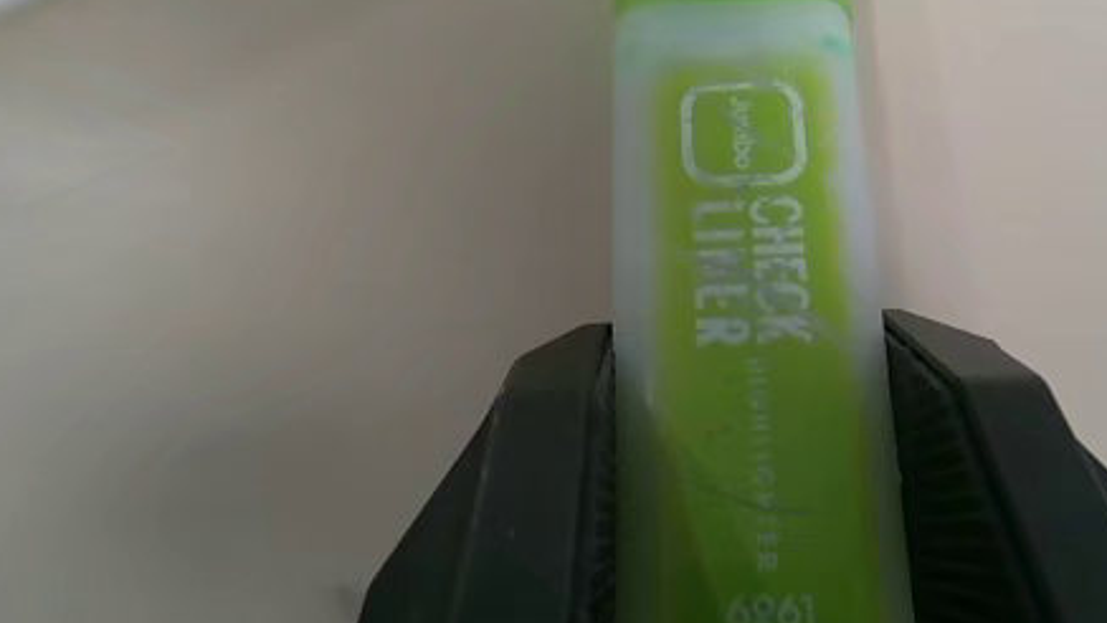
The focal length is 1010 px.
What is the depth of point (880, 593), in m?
0.078
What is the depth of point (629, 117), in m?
0.092
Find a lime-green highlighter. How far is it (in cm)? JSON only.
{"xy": [751, 193], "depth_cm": 8.8}
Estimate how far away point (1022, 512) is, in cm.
6.4
